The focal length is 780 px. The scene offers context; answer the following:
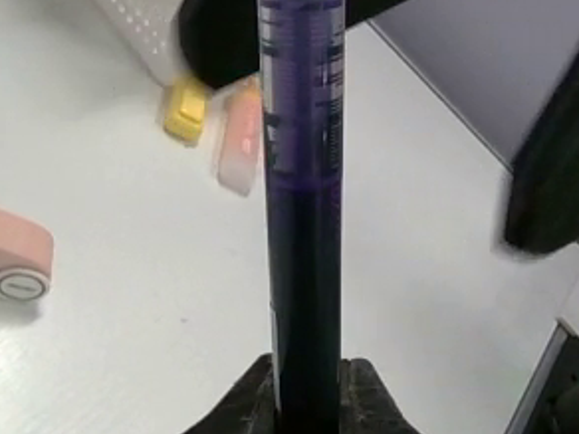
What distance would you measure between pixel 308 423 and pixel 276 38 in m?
0.054

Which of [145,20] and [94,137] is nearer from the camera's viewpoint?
[94,137]

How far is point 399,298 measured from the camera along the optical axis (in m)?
0.524

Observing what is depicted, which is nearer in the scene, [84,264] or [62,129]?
[84,264]

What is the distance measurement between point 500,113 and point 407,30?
12.6cm

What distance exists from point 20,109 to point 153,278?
120 millimetres

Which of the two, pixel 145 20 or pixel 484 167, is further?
pixel 484 167

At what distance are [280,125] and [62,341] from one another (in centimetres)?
30.7

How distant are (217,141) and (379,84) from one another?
219mm

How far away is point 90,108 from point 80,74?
2.6 cm

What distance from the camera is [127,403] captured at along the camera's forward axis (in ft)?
1.208

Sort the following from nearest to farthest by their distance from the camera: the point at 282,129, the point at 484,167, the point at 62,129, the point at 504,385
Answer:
the point at 282,129 → the point at 62,129 → the point at 504,385 → the point at 484,167

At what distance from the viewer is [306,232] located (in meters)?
0.096

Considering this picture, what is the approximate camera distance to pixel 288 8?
8.5 centimetres

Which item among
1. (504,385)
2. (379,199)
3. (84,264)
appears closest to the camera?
(84,264)

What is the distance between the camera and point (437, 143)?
67.8 cm

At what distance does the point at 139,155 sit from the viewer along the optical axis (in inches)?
18.62

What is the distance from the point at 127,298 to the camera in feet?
1.331

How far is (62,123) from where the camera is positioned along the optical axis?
1.492ft

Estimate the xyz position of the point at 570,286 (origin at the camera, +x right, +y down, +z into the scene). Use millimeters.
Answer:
(246, 61, 662)

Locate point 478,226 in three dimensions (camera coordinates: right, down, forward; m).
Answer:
(0.157, 0.008, 0.635)

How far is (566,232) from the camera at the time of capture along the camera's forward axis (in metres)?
0.104

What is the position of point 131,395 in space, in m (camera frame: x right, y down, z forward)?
(-0.075, 0.086, 0.372)
